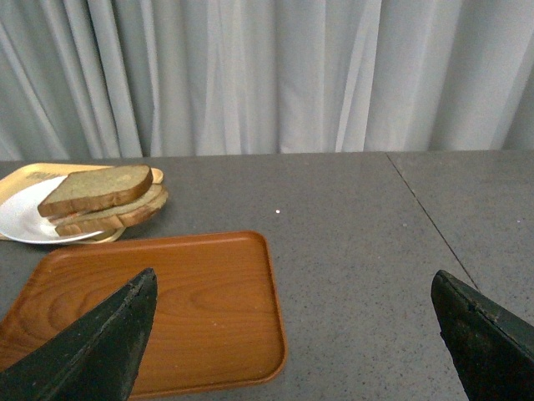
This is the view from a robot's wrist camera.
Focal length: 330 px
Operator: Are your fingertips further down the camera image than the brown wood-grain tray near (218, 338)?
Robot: no
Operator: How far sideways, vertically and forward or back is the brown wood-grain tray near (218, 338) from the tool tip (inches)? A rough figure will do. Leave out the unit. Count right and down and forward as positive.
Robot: (-2, +9, +6)
